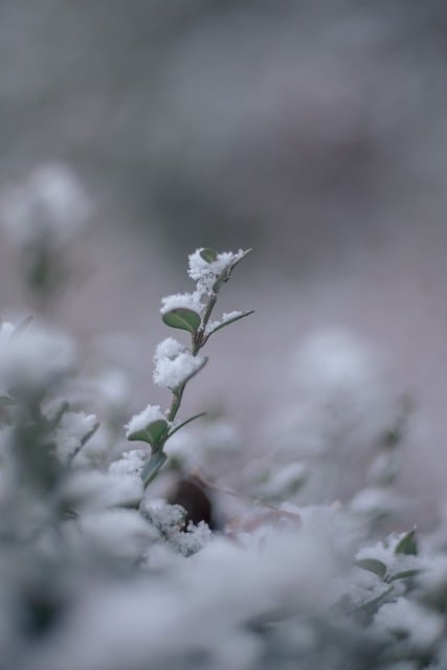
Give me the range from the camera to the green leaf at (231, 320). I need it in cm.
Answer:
41.1 centimeters
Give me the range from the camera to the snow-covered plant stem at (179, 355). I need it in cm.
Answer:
41.7 centimeters
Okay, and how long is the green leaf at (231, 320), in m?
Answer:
0.018 meters
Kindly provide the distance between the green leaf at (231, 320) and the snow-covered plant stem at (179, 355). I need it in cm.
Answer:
2.4 centimeters
